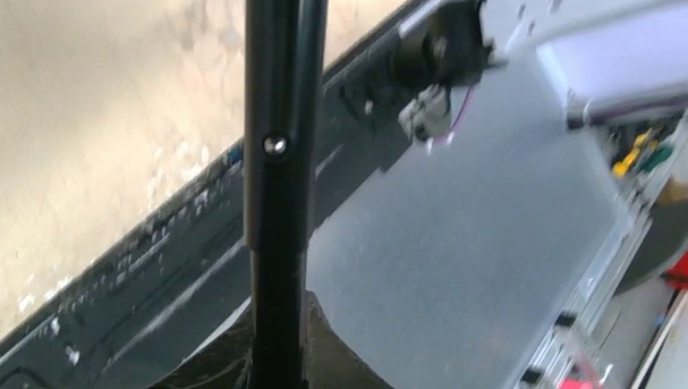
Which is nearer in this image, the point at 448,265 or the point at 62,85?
the point at 62,85

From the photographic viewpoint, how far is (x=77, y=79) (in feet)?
1.354

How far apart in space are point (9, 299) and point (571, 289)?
0.779m

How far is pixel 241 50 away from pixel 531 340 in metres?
0.590

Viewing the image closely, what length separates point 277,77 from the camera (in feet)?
0.232

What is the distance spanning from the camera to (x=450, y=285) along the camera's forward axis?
0.653 m

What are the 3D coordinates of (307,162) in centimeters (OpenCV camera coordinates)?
(-0.6, -0.5, 7.7)

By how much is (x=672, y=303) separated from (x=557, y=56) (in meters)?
2.823

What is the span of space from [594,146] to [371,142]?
476 mm

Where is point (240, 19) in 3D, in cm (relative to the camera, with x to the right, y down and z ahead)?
(-10.7, -18.0, 50.4)

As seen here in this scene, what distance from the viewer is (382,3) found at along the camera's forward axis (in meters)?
0.615

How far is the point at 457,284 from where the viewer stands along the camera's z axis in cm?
66.1

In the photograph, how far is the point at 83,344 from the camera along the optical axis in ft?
1.316

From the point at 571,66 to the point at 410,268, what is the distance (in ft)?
1.452

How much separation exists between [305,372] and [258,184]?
0.033 meters

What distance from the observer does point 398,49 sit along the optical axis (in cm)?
60.0

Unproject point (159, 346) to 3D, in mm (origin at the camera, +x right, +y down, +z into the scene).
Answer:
(-170, 140, 434)

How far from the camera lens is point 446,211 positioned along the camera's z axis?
65.4cm

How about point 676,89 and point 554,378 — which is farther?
point 554,378

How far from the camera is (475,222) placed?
68.4cm

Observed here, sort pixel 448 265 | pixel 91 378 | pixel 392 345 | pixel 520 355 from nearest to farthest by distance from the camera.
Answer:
pixel 91 378
pixel 392 345
pixel 448 265
pixel 520 355

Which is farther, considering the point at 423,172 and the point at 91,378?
the point at 423,172

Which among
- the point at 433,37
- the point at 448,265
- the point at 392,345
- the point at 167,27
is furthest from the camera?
the point at 448,265
